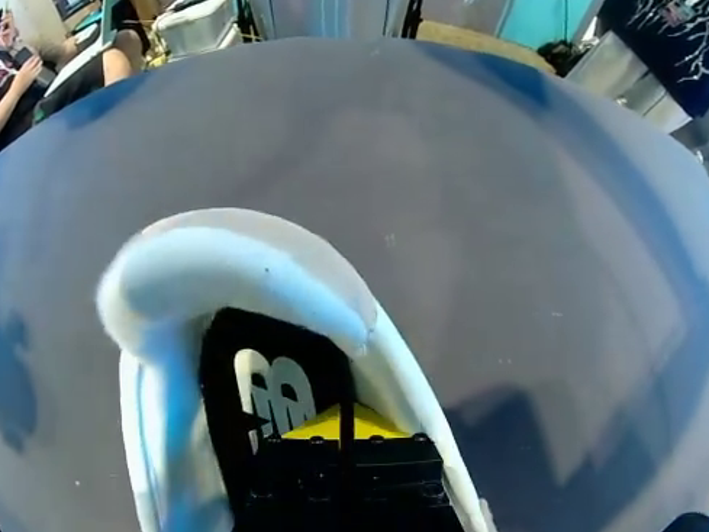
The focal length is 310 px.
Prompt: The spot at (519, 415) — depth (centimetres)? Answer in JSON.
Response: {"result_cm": 14.4}

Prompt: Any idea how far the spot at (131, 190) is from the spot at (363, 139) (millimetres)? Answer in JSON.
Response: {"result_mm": 174}

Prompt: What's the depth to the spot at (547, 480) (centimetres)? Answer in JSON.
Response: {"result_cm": 12.9}

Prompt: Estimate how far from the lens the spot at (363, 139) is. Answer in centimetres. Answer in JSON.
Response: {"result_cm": 19.7}

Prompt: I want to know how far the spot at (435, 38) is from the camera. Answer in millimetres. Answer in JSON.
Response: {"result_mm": 1484}

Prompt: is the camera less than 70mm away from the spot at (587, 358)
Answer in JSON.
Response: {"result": false}

